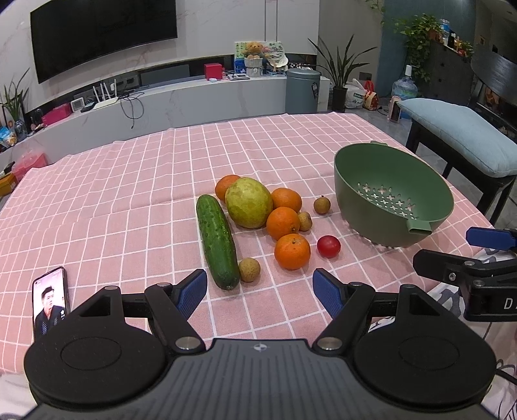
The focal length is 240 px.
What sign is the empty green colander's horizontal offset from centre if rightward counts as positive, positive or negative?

Positive

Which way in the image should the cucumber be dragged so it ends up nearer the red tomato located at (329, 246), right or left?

Right

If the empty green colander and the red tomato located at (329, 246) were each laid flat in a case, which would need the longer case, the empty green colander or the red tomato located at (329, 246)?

The empty green colander

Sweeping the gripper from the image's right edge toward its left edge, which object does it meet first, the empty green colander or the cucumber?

The empty green colander

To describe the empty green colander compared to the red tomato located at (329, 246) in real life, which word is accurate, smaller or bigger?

Bigger

